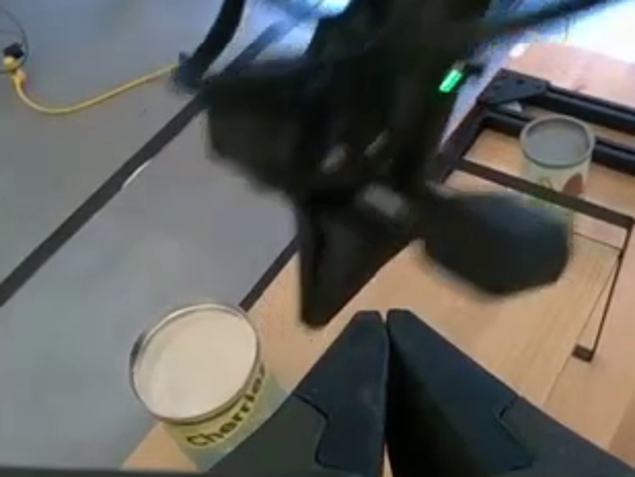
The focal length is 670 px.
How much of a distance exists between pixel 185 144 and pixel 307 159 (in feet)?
6.352

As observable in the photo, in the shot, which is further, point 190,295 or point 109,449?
point 190,295

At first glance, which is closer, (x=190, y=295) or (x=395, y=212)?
(x=395, y=212)

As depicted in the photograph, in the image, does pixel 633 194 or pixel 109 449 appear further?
pixel 109 449

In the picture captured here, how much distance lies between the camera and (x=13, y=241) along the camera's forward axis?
197.2cm

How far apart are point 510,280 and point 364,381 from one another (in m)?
0.181

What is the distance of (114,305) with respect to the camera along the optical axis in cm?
175.2

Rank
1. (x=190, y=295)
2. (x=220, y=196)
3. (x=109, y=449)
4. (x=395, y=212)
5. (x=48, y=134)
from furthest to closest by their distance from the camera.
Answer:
(x=48, y=134) > (x=220, y=196) > (x=190, y=295) > (x=109, y=449) > (x=395, y=212)

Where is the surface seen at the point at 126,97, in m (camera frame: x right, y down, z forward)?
(-0.674, -0.496, 2.327)

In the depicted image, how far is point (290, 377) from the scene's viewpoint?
1.422 feet

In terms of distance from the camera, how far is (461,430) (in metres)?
0.067

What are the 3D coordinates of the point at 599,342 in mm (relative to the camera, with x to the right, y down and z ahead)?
(240, 88, 568)

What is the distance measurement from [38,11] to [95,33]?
0.390 metres

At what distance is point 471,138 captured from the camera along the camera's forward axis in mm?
731

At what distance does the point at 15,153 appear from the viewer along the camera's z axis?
2234mm

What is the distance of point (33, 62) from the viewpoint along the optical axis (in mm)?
2566

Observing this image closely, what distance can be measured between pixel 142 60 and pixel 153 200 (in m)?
0.736

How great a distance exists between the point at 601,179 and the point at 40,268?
1.619 m

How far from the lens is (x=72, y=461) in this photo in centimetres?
148.7

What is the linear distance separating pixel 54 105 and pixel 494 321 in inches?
89.32

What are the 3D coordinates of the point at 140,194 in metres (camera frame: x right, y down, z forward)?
(-0.534, -0.134, 2.003)

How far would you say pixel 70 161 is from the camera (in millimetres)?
2155

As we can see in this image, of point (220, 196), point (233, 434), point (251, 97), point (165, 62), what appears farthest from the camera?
point (165, 62)
